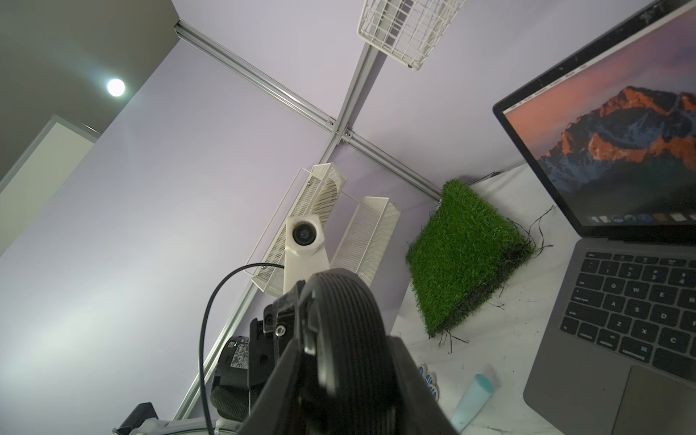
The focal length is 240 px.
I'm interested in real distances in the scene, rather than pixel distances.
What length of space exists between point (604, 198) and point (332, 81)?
567 millimetres

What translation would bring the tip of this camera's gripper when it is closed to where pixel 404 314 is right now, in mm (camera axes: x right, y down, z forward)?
(166, 210, 572)

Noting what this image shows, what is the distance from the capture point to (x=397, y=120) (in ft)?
2.11

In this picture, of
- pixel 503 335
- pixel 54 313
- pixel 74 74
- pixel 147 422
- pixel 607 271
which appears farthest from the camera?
pixel 74 74

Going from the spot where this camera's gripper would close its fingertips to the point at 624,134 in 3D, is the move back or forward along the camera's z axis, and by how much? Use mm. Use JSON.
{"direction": "forward", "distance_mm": 131}

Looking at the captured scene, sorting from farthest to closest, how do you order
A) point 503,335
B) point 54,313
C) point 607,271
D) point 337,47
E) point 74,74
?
1. point 74,74
2. point 54,313
3. point 337,47
4. point 503,335
5. point 607,271

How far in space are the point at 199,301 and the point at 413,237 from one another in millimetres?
651

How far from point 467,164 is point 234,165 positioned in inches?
25.76

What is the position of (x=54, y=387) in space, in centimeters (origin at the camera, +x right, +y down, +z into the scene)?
(-67.0, 37.8, 56.5)

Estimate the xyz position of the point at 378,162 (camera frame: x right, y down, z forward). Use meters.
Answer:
(0.114, -0.155, 0.808)

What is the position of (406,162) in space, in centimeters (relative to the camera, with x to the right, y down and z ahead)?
(20.3, -15.0, 79.1)

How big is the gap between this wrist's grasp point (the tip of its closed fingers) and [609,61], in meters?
0.30

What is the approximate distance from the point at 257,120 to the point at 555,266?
770 mm

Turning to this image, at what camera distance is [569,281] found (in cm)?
31.9

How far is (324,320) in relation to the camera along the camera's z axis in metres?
0.07

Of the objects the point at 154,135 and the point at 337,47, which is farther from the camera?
the point at 154,135

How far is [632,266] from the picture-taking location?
0.27 metres

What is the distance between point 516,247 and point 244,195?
657mm

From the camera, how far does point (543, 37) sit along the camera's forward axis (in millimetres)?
351

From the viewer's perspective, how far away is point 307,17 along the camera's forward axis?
19.85 inches

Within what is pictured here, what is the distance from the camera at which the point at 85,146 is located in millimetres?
796

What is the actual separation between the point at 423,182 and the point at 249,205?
1.827 ft

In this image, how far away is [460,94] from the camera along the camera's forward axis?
1.606 feet

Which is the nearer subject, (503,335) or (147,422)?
(147,422)

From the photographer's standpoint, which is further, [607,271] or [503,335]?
[503,335]

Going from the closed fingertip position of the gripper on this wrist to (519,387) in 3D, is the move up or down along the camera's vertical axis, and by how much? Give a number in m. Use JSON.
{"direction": "down", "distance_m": 0.165}

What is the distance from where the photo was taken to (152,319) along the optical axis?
0.62 metres
